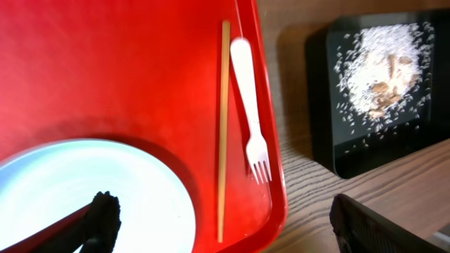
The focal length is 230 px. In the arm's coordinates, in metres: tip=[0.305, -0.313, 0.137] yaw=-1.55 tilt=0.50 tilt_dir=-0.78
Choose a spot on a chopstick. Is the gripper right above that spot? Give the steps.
Chopstick: pixel (226, 24)
Spot straight below the gripper: (171, 144)
Error right in the picture ≈ 0.055 m
Error up in the picture ≈ 0.120 m
Picture right, in the arm's axes = (cos(yaw), sin(yaw)) = (cos(-1.55), sin(-1.55)) = (0.021, -1.000)
Picture up, in the arm's axes = (-sin(yaw), cos(yaw)) = (1.000, 0.021)
Move = error right × picture right + error up × picture up = 0.055 × (0.021, -1.000) + 0.120 × (1.000, 0.021) = (0.121, -0.052) m
New position = tip + move = (0.305, -0.313) + (0.121, -0.052) = (0.426, -0.365) m
Distance to move = √(0.121² + (-0.052)²) = 0.132 m
Lined up (within 0.02 m)? 0.132 ≥ 0.02, so no
